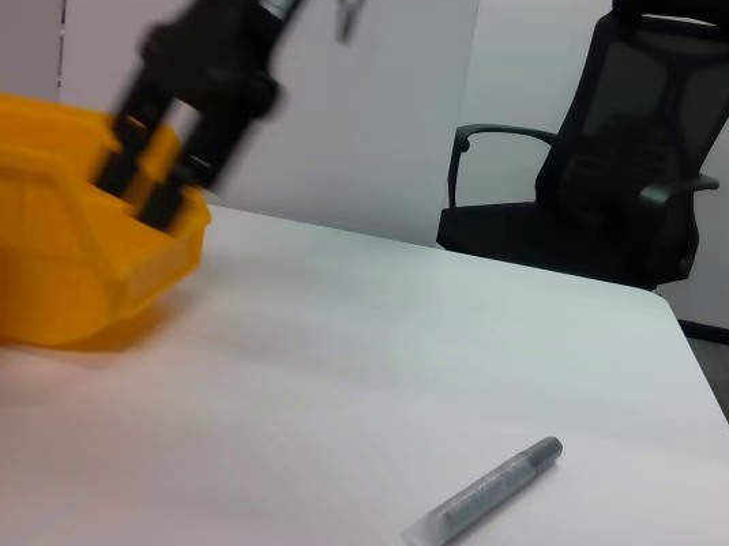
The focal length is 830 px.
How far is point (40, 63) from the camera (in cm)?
80.2
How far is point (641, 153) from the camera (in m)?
2.193
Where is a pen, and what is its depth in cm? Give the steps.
Location: (485, 492)
Opposite edges: (475, 482), (495, 509)
Span in pixels = √((495 - 475)² + (509 - 482)²) = 34 px
Actual span ≈ 1.6 cm
Depth = focal length × actual span / span in pixels = 830 × 1.6 / 34 = 39.1 cm
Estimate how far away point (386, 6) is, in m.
0.812
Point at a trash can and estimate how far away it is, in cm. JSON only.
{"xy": [67, 247], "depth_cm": 46.1}
